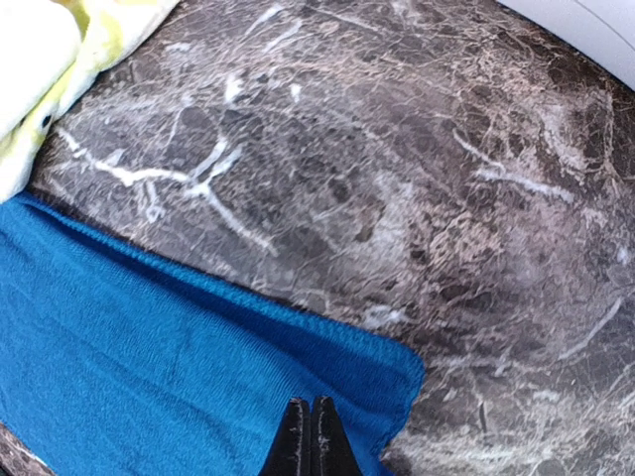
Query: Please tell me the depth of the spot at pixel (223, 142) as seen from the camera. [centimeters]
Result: roughly 14.6cm
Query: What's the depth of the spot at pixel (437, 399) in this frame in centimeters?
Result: roughly 12.7cm
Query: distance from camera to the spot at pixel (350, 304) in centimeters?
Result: roughly 13.5cm
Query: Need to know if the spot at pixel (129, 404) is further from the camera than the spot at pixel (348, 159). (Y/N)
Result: Y
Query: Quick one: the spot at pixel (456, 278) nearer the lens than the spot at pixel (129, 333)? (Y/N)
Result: Y
